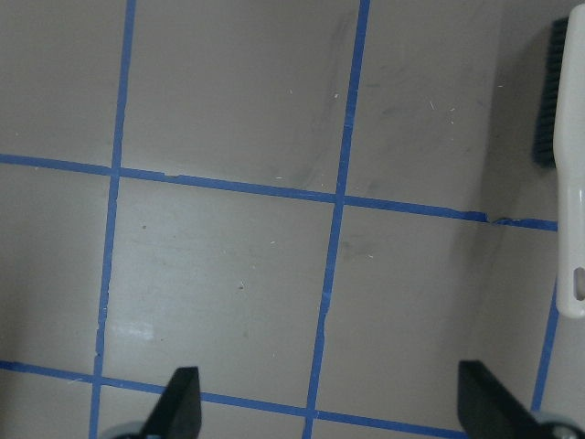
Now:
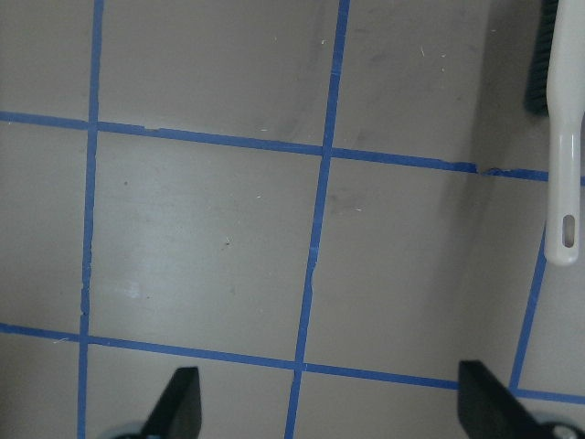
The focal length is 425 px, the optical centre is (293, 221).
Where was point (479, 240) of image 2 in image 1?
[491, 289]
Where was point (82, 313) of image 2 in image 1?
[97, 354]
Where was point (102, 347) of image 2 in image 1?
[115, 388]
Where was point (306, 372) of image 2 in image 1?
[318, 420]
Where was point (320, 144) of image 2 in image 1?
[333, 191]
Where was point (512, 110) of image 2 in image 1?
[520, 161]
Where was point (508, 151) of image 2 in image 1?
[518, 201]
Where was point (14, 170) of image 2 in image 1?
[38, 213]
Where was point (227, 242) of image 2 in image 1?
[240, 286]
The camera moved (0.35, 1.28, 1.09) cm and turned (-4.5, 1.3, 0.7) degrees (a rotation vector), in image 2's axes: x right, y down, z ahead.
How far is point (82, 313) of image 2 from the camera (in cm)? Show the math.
Same point in image 1: (97, 354)
Lens distortion: small
With the camera's turn undone = (97, 354) rotated by (4.5, -1.3, -0.7) degrees = (91, 322)
Shift in x = 91 - 82 = 9 px, too small to triangulate
Estimated depth ≈ 47.6 cm
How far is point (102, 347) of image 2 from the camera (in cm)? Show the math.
Same point in image 1: (115, 388)
Lens distortion: small
With the camera's turn undone = (115, 388) rotated by (4.5, -1.3, -0.7) degrees = (110, 354)
Shift in x = 110 - 102 = 8 px, too small to triangulate
Estimated depth ≈ 48.2 cm
